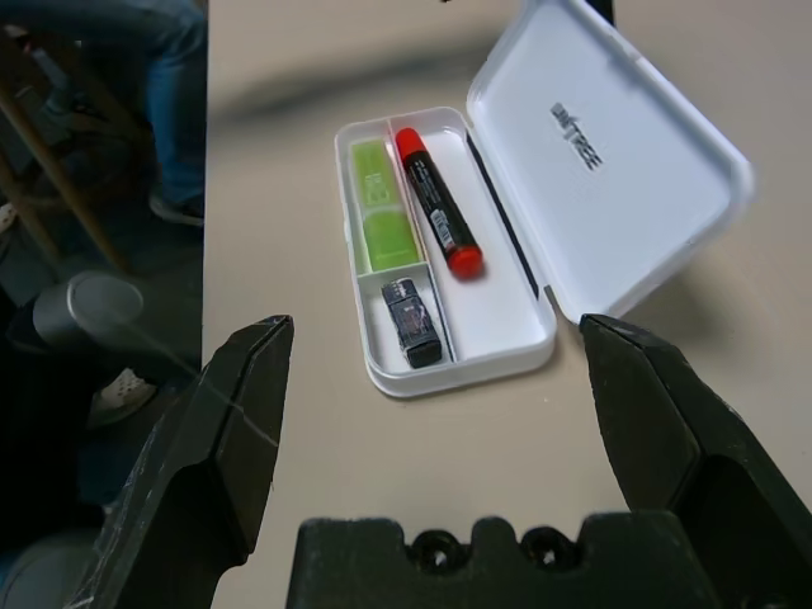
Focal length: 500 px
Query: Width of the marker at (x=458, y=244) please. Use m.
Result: 0.017 m
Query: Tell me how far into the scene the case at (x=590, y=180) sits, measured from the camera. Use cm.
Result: 23.3 cm
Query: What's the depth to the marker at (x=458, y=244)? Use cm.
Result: 25.3 cm
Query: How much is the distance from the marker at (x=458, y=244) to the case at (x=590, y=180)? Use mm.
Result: 68 mm
